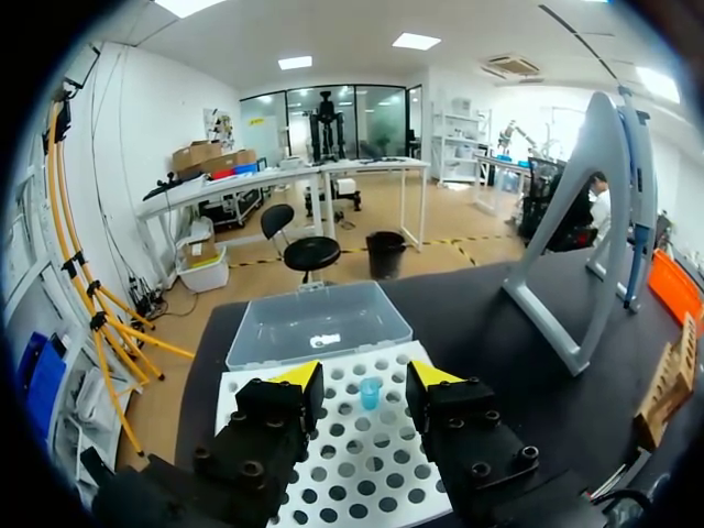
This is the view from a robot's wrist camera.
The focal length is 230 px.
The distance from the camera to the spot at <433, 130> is 374 cm.
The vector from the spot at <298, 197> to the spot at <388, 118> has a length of 319 cm.
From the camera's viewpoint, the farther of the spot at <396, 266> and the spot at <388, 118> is the spot at <388, 118>.
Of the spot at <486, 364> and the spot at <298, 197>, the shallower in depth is the spot at <486, 364>.
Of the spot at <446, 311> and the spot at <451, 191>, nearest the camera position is the spot at <446, 311>.
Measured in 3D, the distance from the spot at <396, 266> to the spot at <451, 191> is 279 cm.
